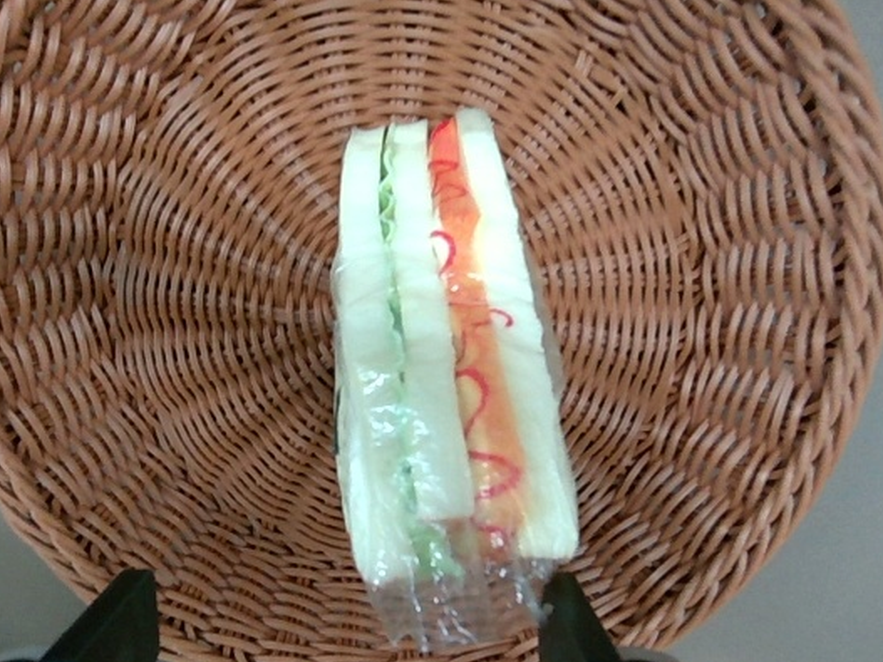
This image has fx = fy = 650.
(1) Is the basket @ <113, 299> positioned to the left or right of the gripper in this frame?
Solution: Should be left.
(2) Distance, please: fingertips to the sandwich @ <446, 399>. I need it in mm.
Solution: Around 53 mm, I'd say.
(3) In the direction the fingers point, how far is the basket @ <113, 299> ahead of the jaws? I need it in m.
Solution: Looks like 0.096 m.
